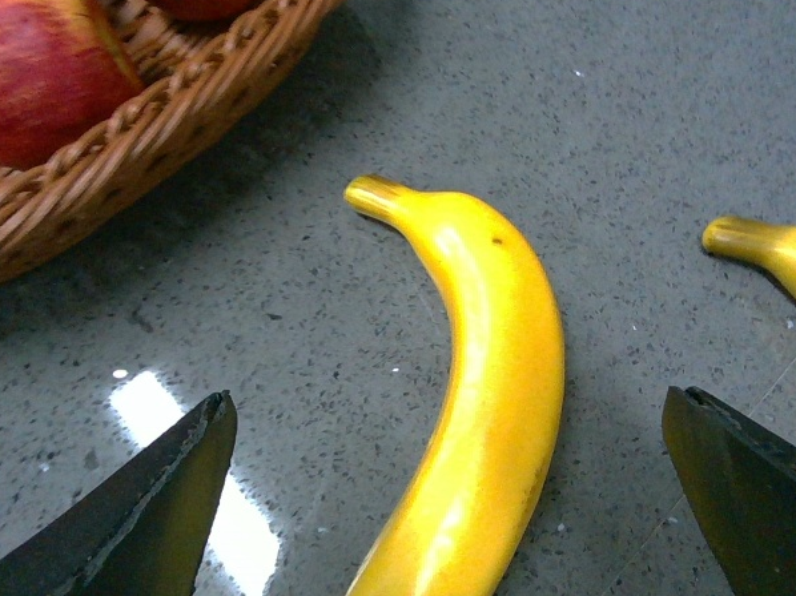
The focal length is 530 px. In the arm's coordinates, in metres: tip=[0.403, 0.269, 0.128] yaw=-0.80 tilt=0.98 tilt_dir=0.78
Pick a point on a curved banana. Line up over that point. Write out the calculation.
Curved banana: at (447, 543)
Where the gripper would land: (415, 458)
Error right in the image ~ 0.008 m
Error up in the image ~ -0.025 m
Image right, in the arm's axes = (cos(yaw), sin(yaw)) = (cos(-0.80), sin(-0.80)) = (0.697, -0.717)
Image up, in the arm's axes = (-sin(yaw), cos(yaw)) = (0.717, 0.697)
Move = error right * image right + error up * image up = 0.008 * (0.697, -0.717) + (-0.025) * (0.717, 0.697) = (-0.012, -0.023) m
Goal = tip + move = (0.403, 0.269) + (-0.012, -0.023) = (0.391, 0.246) m
Length of the move = sqrt((-0.012)**2 + (-0.023)**2) = 0.026 m
Lined up before the move (within 0.02 m)? 0.026 >= 0.02, so no
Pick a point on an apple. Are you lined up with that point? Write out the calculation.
Apple: at (48, 65)
Where the gripper would land: (415, 458)
Error right in the image ~ -0.120 m
Error up in the image ~ 0.111 m
Image right, in the arm's axes = (cos(yaw), sin(yaw)) = (cos(-0.80), sin(-0.80)) = (0.697, -0.717)
Image up, in the arm's axes = (-sin(yaw), cos(yaw)) = (0.717, 0.697)
Move = error right * image right + error up * image up = -0.120 * (0.697, -0.717) + 0.111 * (0.717, 0.697) = (-0.004, 0.163) m
Goal = tip + move = (0.403, 0.269) + (-0.004, 0.163) = (0.399, 0.432) m
Length of the move = sqrt((-0.004)**2 + 0.163**2) = 0.163 m
Lined up (within 0.02 m)? 0.163 >= 0.02, so no
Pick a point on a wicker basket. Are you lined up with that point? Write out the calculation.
Wicker basket: at (208, 75)
Where the gripper would land: (415, 458)
Error right in the image ~ -0.070 m
Error up in the image ~ 0.113 m
Image right, in the arm's axes = (cos(yaw), sin(yaw)) = (cos(-0.80), sin(-0.80)) = (0.697, -0.717)
Image up, in the arm's axes = (-sin(yaw), cos(yaw)) = (0.717, 0.697)
Move = error right * image right + error up * image up = -0.070 * (0.697, -0.717) + 0.113 * (0.717, 0.697) = (0.032, 0.129) m
Goal = tip + move = (0.403, 0.269) + (0.032, 0.129) = (0.435, 0.398) m
Length of the move = sqrt(0.032**2 + 0.129**2) = 0.133 m
Lined up (within 0.02 m)? 0.133 >= 0.02, so no
